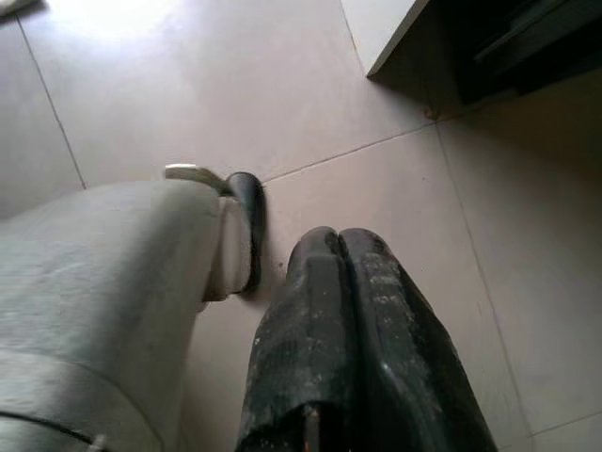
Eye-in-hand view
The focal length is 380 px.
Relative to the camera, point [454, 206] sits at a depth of 646 mm.
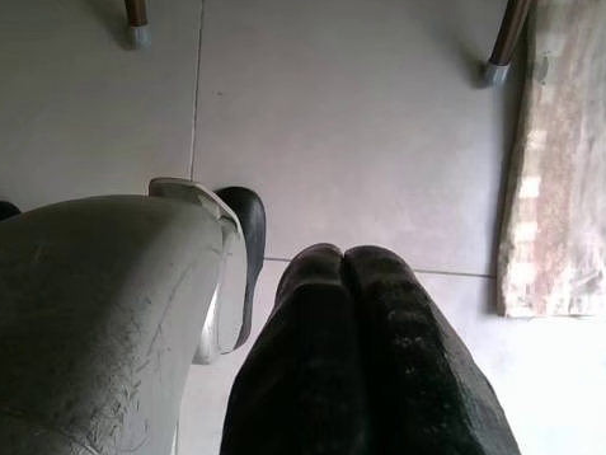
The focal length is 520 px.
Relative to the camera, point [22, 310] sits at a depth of 106 mm.
